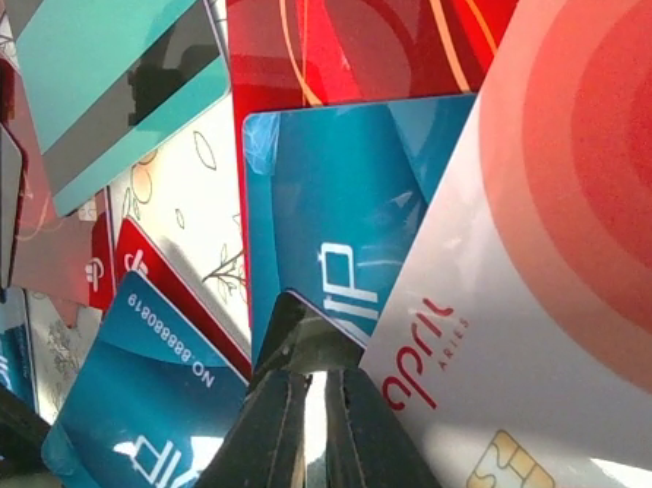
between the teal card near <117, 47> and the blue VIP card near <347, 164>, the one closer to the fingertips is the blue VIP card.
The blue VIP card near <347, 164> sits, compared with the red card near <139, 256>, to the right in the photo.
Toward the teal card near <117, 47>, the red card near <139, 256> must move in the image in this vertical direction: up.
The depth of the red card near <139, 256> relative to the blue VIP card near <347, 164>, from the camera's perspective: farther.
